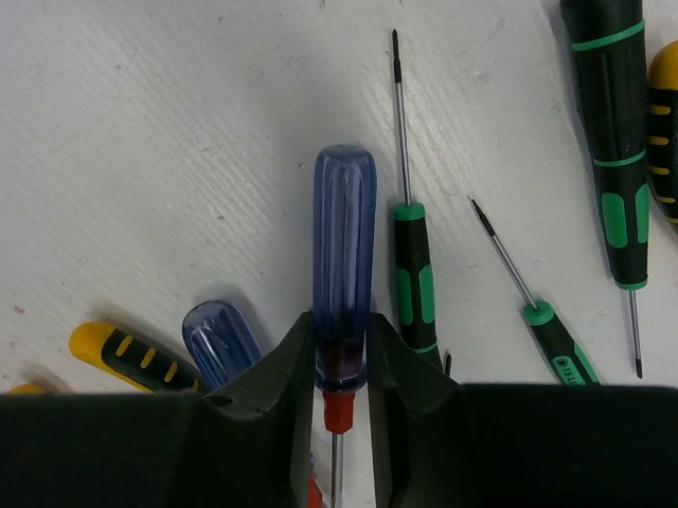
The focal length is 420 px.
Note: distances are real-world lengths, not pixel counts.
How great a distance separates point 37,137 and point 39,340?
7.3cm

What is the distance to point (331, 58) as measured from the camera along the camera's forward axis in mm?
114

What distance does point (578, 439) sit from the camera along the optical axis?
3.2 cm

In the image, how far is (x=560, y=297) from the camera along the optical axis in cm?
15.2

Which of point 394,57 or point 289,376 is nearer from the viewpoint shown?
point 289,376

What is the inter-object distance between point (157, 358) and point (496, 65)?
0.142 metres

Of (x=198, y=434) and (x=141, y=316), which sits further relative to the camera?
(x=141, y=316)

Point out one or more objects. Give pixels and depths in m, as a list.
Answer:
- blue screwdriver (345,238): 0.120 m

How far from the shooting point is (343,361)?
5.41 inches

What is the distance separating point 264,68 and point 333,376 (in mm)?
97

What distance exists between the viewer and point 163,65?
11.2cm

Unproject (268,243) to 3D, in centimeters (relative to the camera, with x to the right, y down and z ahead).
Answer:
(-2.5, -0.4, 13.6)

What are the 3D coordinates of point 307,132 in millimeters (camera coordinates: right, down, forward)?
(-11, -36, 122)

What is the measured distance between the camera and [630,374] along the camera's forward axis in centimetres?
17.0

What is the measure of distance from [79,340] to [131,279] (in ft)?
0.081

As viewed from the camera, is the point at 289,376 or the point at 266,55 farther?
the point at 266,55

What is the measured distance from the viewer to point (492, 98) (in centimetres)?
12.1

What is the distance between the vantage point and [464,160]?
0.422ft
